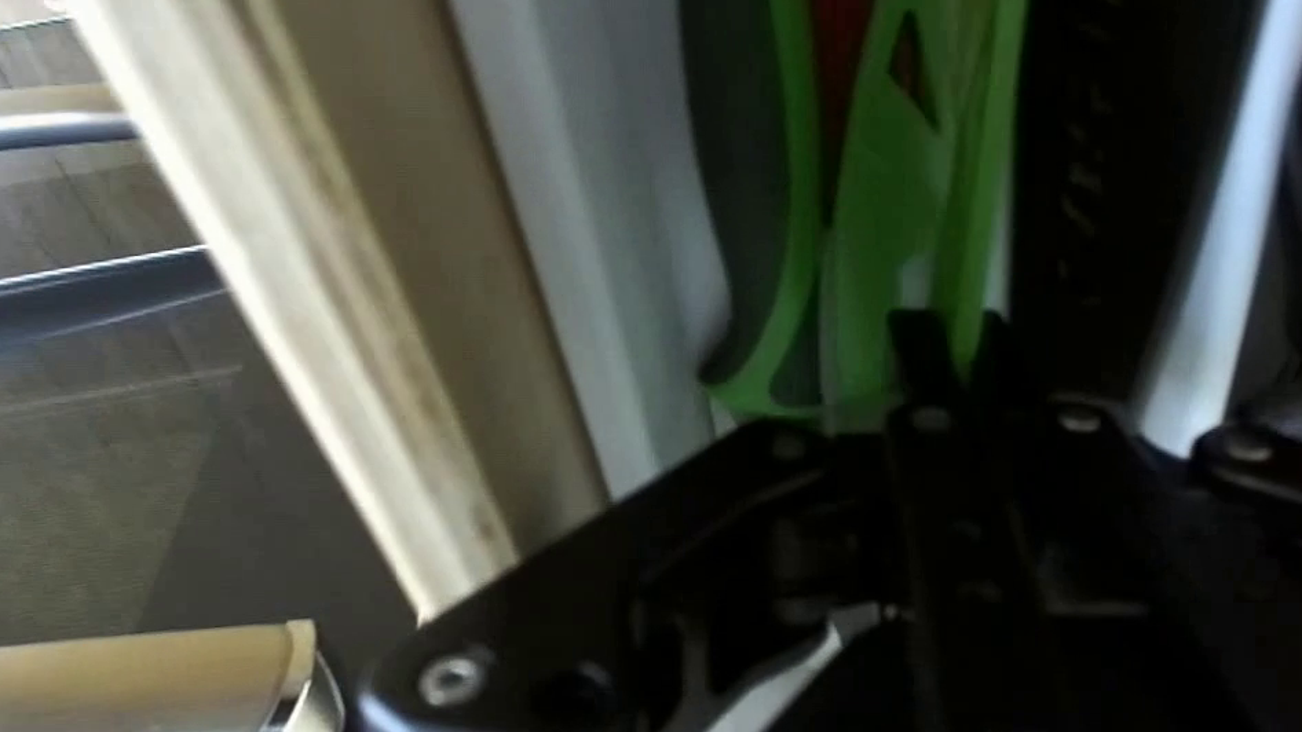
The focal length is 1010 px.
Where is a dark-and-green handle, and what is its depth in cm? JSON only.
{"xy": [749, 84], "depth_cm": 15.4}
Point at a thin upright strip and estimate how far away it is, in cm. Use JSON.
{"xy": [979, 191], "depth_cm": 14.9}
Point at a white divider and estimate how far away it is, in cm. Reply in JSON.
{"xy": [1258, 110], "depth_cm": 12.9}
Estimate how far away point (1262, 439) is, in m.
0.120
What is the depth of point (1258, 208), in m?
0.139
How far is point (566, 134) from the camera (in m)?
0.122
